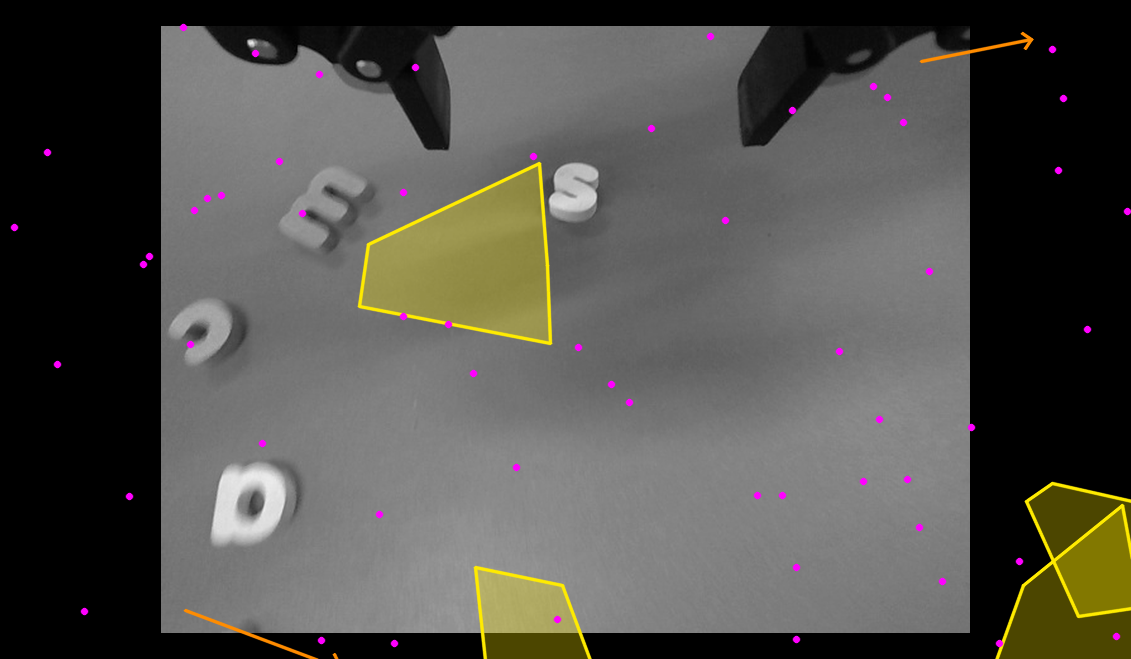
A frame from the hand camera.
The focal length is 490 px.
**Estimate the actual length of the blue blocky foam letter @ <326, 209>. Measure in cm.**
3.8

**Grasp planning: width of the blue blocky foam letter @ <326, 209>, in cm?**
2.3

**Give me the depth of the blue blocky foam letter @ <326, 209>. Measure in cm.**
20.9

